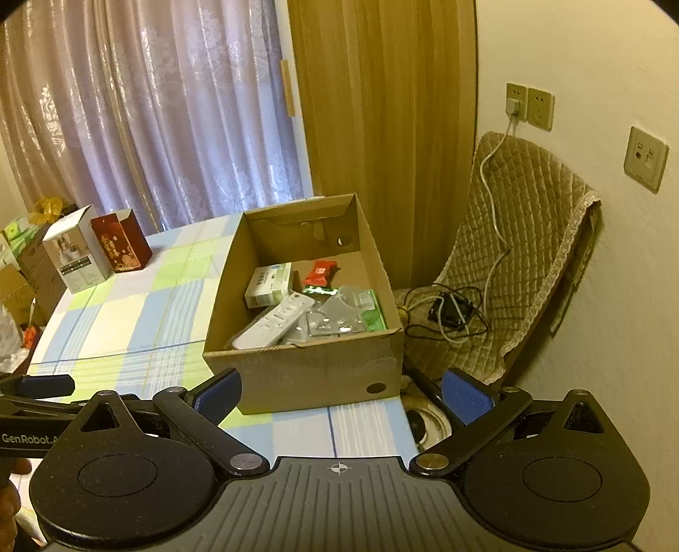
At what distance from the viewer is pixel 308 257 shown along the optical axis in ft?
2.059

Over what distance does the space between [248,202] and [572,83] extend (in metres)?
1.600

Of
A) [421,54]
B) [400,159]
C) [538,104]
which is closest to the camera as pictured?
[538,104]

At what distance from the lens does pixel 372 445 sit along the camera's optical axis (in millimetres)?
344

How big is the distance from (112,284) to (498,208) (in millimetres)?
993

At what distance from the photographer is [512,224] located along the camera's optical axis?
25.91 inches

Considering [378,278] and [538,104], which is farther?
[538,104]

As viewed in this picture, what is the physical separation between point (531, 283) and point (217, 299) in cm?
61.5

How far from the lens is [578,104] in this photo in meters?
0.400

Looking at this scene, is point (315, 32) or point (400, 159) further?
point (400, 159)

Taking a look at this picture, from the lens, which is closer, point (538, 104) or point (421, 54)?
point (538, 104)

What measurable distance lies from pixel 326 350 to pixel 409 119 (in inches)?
28.14

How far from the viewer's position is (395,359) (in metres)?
0.334

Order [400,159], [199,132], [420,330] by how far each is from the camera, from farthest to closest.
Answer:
[199,132] > [420,330] > [400,159]

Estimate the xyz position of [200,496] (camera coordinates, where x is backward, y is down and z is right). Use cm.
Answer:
(-4.4, 3.6, -2.4)

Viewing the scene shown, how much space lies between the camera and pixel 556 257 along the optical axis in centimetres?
51.2

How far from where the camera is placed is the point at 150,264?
27.73 inches

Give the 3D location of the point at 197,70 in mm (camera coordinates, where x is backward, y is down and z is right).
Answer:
(-1147, -1085, -680)

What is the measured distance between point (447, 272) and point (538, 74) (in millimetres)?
671

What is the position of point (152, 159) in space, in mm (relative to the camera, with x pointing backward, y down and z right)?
(-1355, -707, -972)

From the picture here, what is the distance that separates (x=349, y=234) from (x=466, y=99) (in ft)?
1.861

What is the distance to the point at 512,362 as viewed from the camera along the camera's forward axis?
2.387ft

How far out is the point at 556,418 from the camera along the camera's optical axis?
6.5 cm
